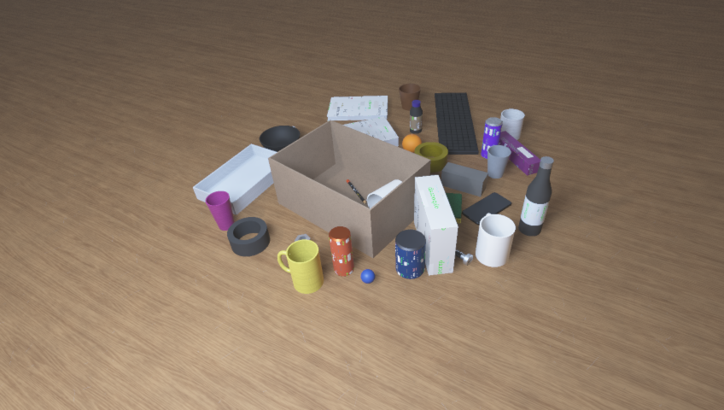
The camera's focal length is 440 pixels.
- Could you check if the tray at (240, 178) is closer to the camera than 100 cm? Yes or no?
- no
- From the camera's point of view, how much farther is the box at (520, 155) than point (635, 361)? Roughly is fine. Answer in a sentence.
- The box at (520, 155) sits deeper in the scene than point (635, 361), by 50 cm.
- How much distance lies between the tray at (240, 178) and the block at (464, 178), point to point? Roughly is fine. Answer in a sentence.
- The 3D distance between the tray at (240, 178) and the block at (464, 178) comes to 73 cm.
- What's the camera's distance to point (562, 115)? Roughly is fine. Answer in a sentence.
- Relative to the camera, point (562, 115) sits at a depth of 167 cm.
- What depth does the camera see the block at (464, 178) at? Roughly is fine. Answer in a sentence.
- The distance from the camera to the block at (464, 178) comes out to 134 cm.
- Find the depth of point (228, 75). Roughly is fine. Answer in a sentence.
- The camera sees point (228, 75) at a depth of 213 cm.
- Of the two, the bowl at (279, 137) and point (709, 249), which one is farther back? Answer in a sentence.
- Depth comparison of the bowl at (279, 137) and point (709, 249): the farther is the bowl at (279, 137).
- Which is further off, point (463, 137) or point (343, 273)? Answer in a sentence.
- In terms of distance to the camera, between point (463, 137) and point (343, 273) the larger belongs to point (463, 137).
